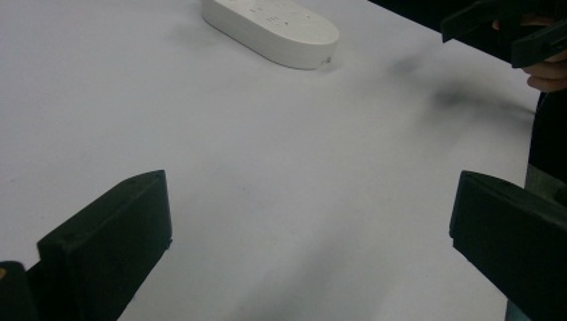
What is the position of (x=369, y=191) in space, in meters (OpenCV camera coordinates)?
(0.064, 0.023, 0.215)

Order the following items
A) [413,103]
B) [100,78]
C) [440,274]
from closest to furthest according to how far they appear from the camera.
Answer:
[440,274], [100,78], [413,103]

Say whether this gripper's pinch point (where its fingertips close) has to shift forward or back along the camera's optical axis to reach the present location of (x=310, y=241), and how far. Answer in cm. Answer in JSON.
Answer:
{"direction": "forward", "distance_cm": 6.3}

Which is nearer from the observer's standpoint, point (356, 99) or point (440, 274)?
point (440, 274)

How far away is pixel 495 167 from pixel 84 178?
33.4cm

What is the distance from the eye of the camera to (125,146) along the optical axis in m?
0.19

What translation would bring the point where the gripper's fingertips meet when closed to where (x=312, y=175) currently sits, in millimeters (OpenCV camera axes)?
(11, 4, 100)

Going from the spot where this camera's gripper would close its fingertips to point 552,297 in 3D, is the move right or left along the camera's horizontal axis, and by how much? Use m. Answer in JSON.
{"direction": "right", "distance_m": 0.047}

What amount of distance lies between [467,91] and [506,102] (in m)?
0.06

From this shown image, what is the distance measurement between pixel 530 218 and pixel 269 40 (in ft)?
0.92

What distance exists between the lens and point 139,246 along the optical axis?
2.81 inches

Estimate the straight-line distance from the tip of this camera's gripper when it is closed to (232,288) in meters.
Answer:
0.08

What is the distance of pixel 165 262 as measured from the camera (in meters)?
0.15

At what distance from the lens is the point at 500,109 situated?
0.36 m

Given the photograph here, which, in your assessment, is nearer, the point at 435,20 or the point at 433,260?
the point at 433,260

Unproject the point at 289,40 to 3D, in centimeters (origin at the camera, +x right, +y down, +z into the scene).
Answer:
(0.6, -12.0, 28.9)

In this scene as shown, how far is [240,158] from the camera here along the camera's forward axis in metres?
0.21

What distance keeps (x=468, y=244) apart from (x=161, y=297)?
0.431 feet

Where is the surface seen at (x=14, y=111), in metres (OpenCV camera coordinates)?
(-0.181, -0.033, 0.193)

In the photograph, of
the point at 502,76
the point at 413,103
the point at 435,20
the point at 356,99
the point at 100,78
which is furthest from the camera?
the point at 435,20

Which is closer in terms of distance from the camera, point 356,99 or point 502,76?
point 356,99

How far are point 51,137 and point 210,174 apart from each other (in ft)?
0.34

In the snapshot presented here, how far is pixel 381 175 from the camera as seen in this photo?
0.23m

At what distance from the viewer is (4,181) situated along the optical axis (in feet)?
0.52

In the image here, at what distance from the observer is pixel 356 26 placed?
1.458 ft

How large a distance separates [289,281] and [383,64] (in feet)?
1.02

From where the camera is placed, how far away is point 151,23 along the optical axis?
313mm
